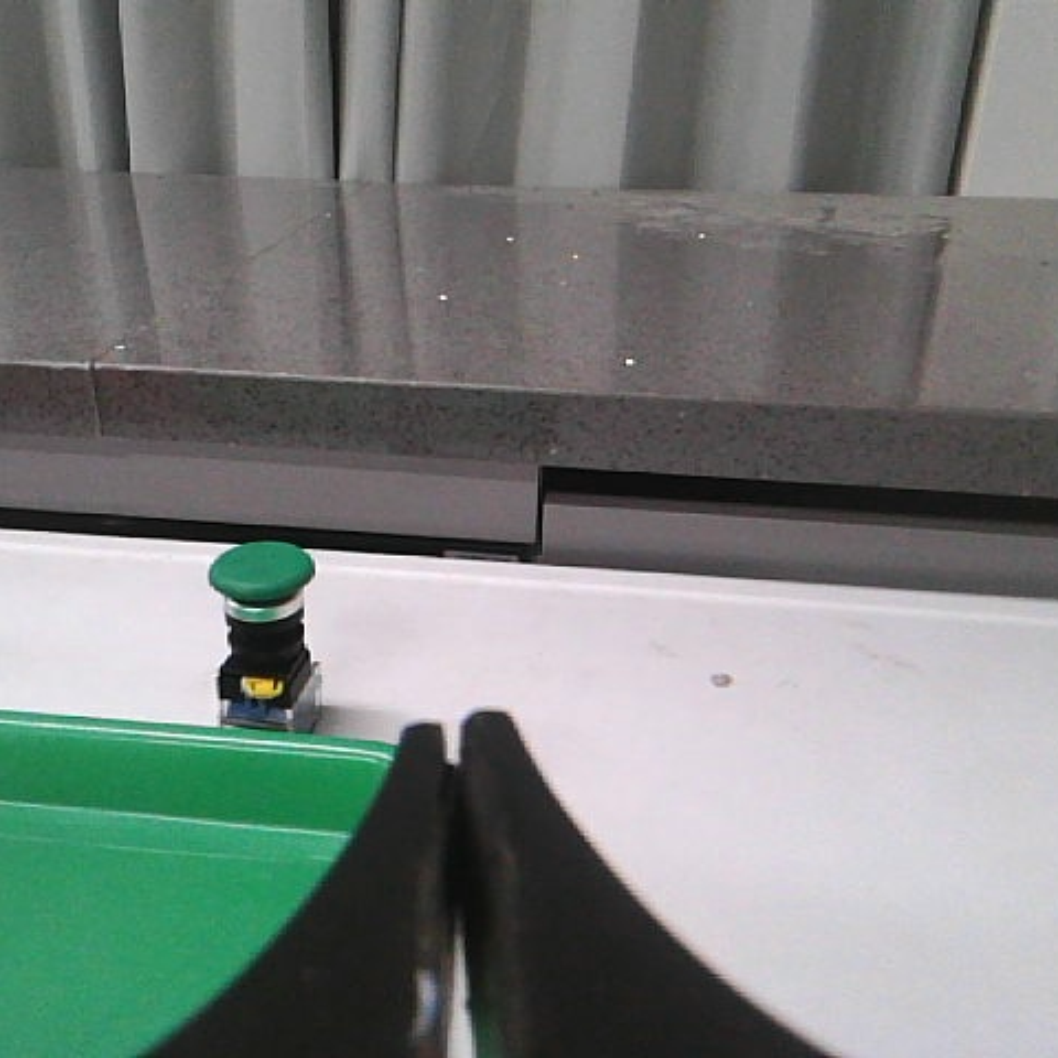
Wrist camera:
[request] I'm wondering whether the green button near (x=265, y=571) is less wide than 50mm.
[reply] Yes
